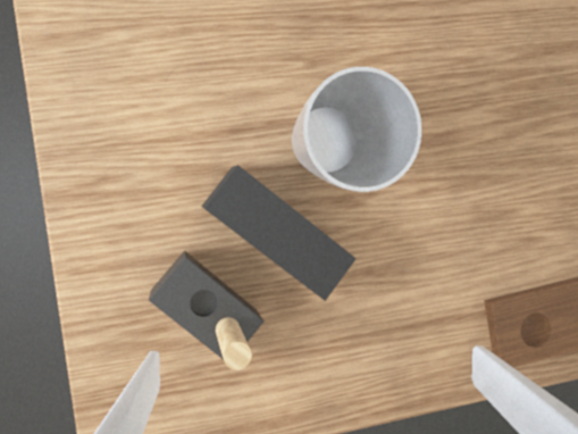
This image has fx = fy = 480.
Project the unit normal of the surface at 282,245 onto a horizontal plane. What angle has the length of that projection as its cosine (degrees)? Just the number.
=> 90
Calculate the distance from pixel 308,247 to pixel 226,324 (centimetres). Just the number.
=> 8
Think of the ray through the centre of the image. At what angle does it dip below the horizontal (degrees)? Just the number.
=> 76
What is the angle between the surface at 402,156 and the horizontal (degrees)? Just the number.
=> 84
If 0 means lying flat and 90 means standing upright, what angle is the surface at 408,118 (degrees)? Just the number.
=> 85
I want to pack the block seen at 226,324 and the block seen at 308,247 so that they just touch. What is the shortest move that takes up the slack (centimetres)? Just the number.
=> 4
